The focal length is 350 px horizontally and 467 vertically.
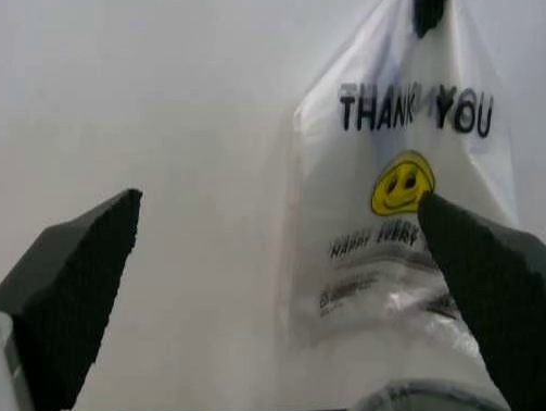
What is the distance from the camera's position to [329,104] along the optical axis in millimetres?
413

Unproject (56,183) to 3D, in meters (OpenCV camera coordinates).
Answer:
(-0.267, -0.021, 0.415)

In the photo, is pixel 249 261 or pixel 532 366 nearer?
pixel 532 366

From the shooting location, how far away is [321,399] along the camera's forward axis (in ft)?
1.950

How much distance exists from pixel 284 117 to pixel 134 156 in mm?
192

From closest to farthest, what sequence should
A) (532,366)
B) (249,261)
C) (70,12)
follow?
(532,366)
(70,12)
(249,261)

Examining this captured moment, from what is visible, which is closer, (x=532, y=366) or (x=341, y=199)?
(x=532, y=366)

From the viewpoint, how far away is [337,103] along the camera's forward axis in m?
0.414

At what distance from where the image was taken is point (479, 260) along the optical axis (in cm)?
9.6

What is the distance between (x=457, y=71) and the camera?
441 millimetres

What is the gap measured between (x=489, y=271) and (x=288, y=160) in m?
0.376

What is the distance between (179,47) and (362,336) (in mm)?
421

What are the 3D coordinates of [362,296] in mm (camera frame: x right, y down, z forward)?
(133, 102, 539)

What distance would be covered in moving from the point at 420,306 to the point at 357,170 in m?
0.201

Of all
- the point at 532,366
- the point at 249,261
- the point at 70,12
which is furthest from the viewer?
the point at 249,261

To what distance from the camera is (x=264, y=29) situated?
1.356ft

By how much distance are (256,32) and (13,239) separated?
363 mm

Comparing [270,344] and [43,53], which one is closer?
[43,53]

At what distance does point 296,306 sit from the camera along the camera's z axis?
0.467m

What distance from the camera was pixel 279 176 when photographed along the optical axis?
46.7cm

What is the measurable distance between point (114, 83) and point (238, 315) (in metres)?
0.290

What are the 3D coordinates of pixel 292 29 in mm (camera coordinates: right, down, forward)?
(23, -157, 419)

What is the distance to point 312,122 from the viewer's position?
411 millimetres
